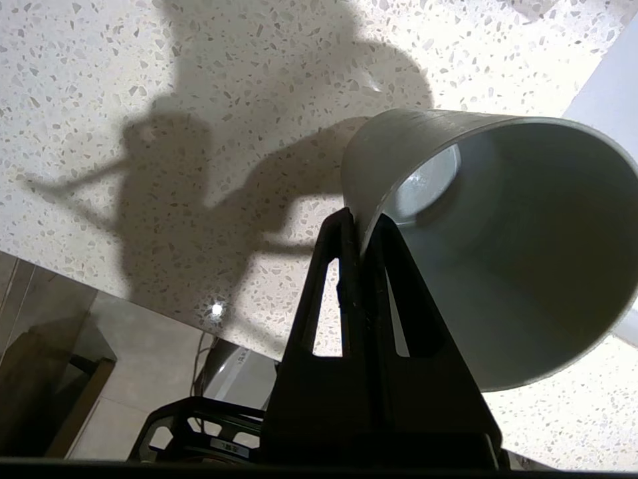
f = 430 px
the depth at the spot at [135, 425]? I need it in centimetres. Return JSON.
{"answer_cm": 148.5}

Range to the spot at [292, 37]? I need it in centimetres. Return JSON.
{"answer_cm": 22.7}

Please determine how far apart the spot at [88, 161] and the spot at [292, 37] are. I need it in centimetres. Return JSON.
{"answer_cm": 13.2}

